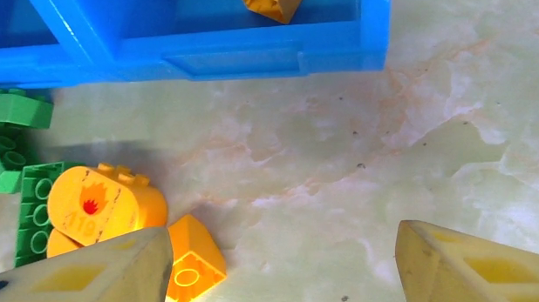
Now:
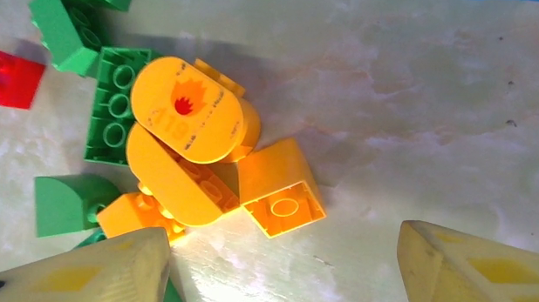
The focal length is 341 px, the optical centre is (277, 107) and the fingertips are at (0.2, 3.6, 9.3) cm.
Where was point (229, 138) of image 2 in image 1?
[129, 227]
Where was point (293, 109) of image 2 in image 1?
[191, 187]
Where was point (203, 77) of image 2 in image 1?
[104, 179]
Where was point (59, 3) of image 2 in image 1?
out of view
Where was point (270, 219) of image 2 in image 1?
[178, 290]
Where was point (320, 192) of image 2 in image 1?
[222, 257]
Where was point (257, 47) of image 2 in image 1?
[157, 140]
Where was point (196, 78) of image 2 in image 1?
[98, 181]
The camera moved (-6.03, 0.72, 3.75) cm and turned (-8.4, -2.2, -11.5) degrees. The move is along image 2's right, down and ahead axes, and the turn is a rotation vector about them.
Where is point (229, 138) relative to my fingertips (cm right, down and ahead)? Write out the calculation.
Same point in image 1: (129, 227)
Lens distortion: small
Corrected for the turn = (129, 227) rotated by (8.4, 2.2, 11.5) degrees = (134, 143)
Disparity in x = 134 - 229 = -95 px
Pixels from centre = 134 - 277 = -143 px
Depth = (focal length × move right - pixels from centre × move ahead) / disparity = (341 × (-6.03) - (-143) × 3.75) / (-95) = (-2056.23 - (-536.25)) / (-95) = -1519.98 / (-95) = 16.0 cm
Right of the camera = (x - centre x) × depth / focal length = (229 - 277) × 16.0 / 341 = -2.3 cm
Down from the camera = (y - centre y) × depth / focal length = (138 - 107) × 16.0 / 341 = 1.5 cm
From the fingertips = (right, down, depth) - fingertips = (-2.3, 1.5, 16.0) - (0.2, 3.6, 9.3) = (-2.5, -2.1, 6.7) cm
Would closing now pinch that exact spot? no
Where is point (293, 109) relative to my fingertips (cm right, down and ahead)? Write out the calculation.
Same point in image 1: (191, 187)
Lens distortion: small
Corrected for the turn = (191, 187) rotated by (8.4, 2.2, 11.5) degrees = (197, 119)
Disparity in x = 197 - 293 = -96 px
Pixels from centre = 197 - 277 = -80 px
Depth = (focal length × move right - pixels from centre × move ahead) / disparity = (341 × (-6.03) - (-80) × 3.75) / (-96) = (-2056.23 - (-300)) / (-96) = -1756.23 / (-96) = 18.3 cm
Right of the camera = (x - centre x) × depth / focal length = (293 - 277) × 18.3 / 341 = 0.9 cm
Down from the camera = (y - centre y) × depth / focal length = (109 - 107) × 18.3 / 341 = 0.1 cm
From the fingertips = (right, down, depth) - fingertips = (0.9, 0.1, 18.3) - (0.2, 3.6, 9.3) = (0.7, -3.5, 9.0) cm
Would closing now pinch that exact spot? no
